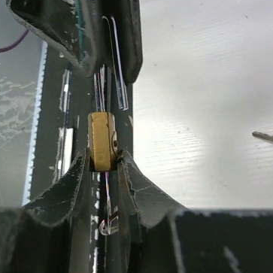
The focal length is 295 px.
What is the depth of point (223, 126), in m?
0.31
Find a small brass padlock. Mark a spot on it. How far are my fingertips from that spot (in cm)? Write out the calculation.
Where the fingertips would meet: pixel (105, 155), depth: about 14.9 cm
Small brass padlock: pixel (101, 137), depth: about 12.7 cm
Forward = object depth - fingertip depth = 12.7 - 14.9 = -2.2 cm
Right of the fingertips: about -0.1 cm
Down from the fingertips: about -1.0 cm
Distance = sqrt(forward^2 + right^2 + down^2) = sqrt((-2.2)^2 + (-0.1)^2 + (-1.0)^2) = 2.4 cm
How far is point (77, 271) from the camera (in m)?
0.07
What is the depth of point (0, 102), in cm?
51.8
